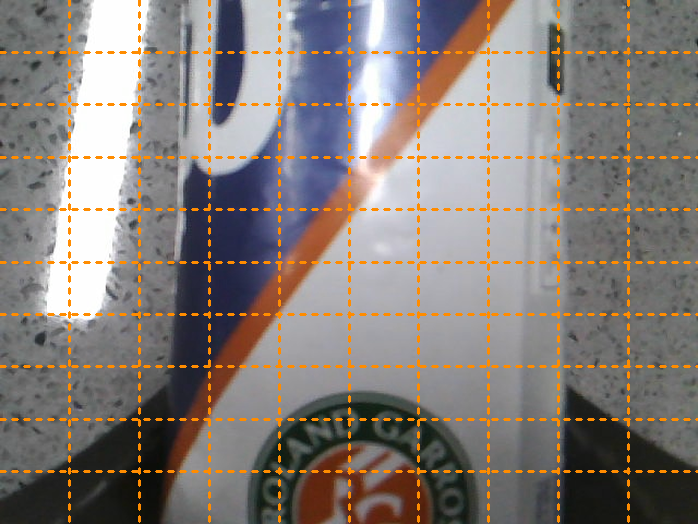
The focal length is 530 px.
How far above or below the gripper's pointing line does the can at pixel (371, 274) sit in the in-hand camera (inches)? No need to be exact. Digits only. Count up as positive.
2

